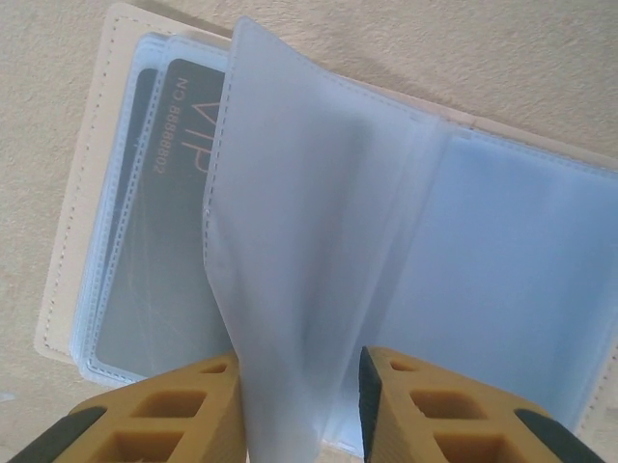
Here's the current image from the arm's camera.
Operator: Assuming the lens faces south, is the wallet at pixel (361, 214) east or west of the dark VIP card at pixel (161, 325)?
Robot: west
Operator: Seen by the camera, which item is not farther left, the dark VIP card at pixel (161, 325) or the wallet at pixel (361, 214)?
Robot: the wallet
